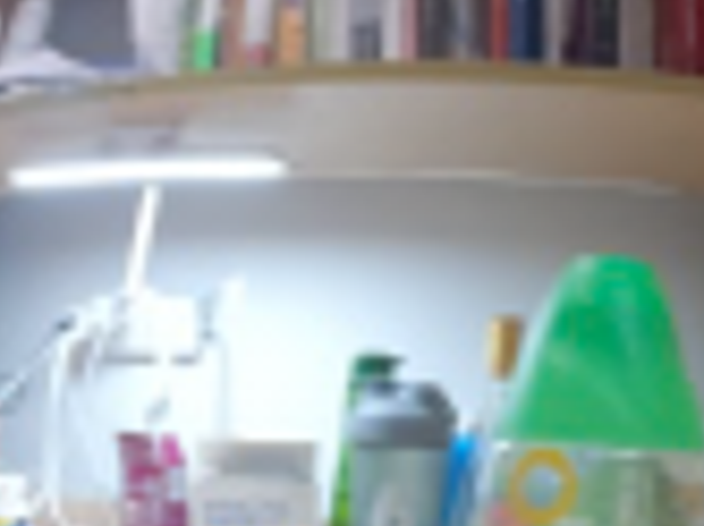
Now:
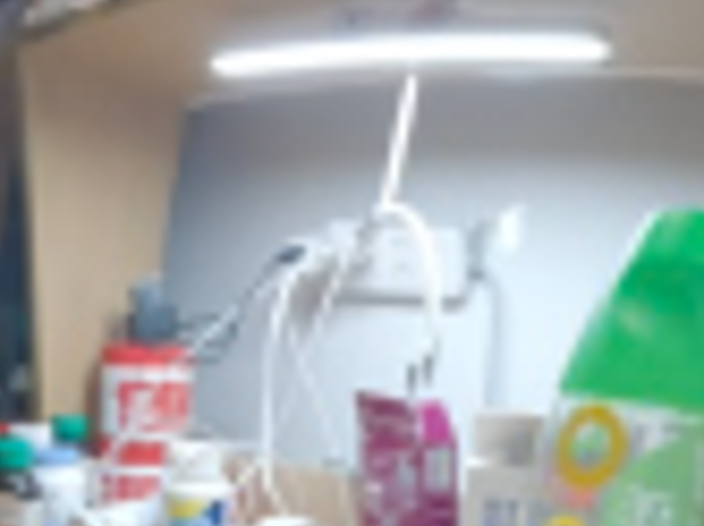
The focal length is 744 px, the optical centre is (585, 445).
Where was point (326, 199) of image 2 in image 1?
[89, 278]
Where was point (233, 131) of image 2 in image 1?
[22, 222]
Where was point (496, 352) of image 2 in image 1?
[224, 391]
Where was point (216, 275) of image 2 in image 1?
[7, 341]
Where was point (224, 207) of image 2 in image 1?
[13, 282]
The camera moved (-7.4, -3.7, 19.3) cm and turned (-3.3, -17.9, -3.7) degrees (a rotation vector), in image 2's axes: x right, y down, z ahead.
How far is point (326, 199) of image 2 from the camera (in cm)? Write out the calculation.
In image 1: (89, 278)
Lens distortion: too large to triangulate
Depth by eye ≈ 75.5 cm
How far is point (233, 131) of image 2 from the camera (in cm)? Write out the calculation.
In image 1: (22, 222)
Lens distortion: too large to triangulate
Depth by eye ≈ 76.5 cm
